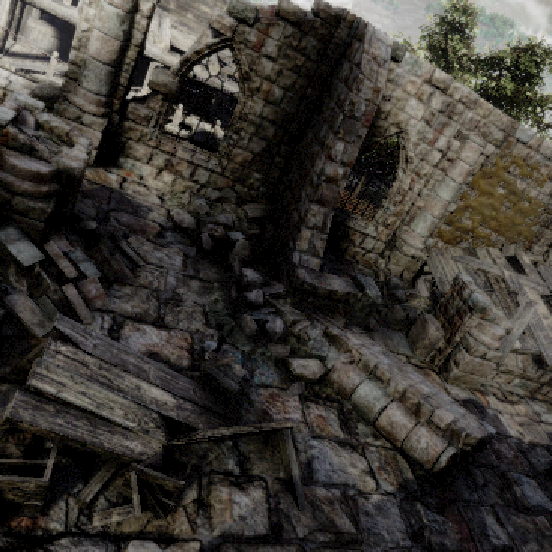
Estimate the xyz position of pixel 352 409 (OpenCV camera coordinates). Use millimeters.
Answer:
(1465, 2515, 8865)

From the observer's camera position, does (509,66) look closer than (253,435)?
No

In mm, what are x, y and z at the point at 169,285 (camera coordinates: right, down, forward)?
(-2044, 189, 9730)

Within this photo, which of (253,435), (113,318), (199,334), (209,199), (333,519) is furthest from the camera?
(209,199)

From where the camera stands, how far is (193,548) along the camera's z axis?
5.51 meters

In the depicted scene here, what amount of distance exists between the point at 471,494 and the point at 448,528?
1202mm

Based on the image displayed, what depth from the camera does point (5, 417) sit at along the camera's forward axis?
499 cm

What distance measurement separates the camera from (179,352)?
8.20 m

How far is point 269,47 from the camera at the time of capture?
12218 millimetres

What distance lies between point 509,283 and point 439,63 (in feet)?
39.2

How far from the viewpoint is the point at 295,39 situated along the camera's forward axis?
40.0ft

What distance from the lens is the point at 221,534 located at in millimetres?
5785

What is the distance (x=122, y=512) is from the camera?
5.33 metres

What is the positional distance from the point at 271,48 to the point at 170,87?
269 centimetres

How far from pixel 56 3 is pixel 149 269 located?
11.5 meters

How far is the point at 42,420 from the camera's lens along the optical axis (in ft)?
17.2

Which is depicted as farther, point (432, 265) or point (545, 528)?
point (432, 265)

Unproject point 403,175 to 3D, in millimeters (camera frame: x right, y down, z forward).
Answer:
(4014, -3117, 14655)

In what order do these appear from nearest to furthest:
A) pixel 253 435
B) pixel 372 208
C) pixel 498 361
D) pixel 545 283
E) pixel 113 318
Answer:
pixel 253 435 < pixel 113 318 < pixel 498 361 < pixel 545 283 < pixel 372 208

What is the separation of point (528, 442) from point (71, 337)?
10.1 meters

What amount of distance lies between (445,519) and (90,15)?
12.4 m

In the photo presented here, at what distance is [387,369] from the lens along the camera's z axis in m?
8.98

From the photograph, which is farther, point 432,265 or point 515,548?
point 432,265
